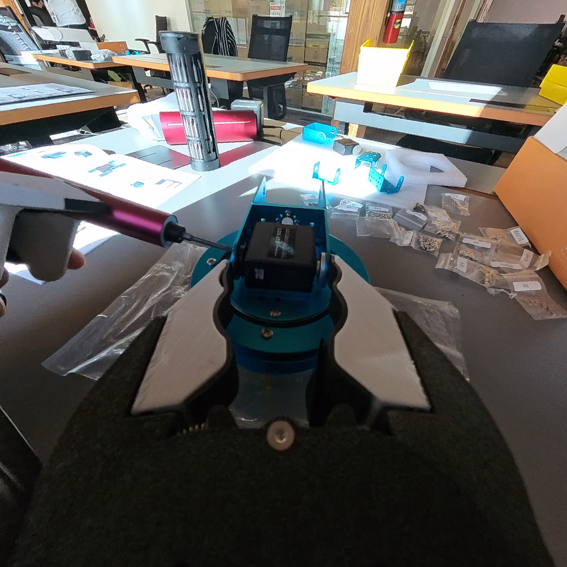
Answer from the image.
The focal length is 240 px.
Is the red tube at [227, 127] farther from the camera than the black servo at [280, 254]? (Y/N)
Y.
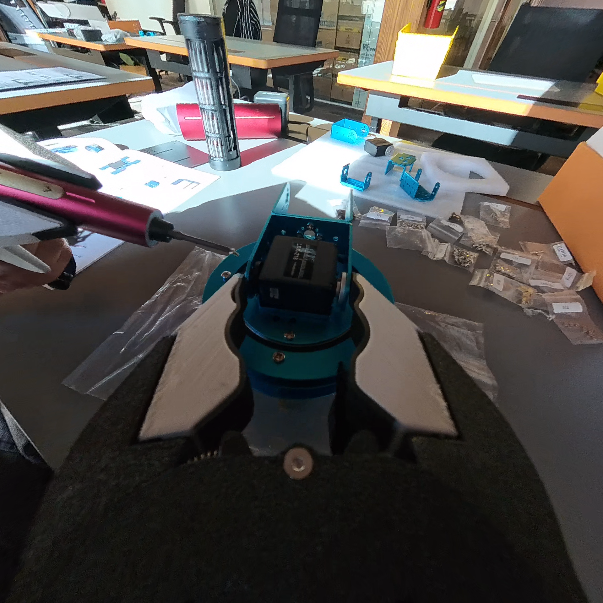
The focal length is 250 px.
Is the blue round-based assembly at [287, 365] farther from the camera than the black bit holder at [212, 98]? (Y/N)
N.
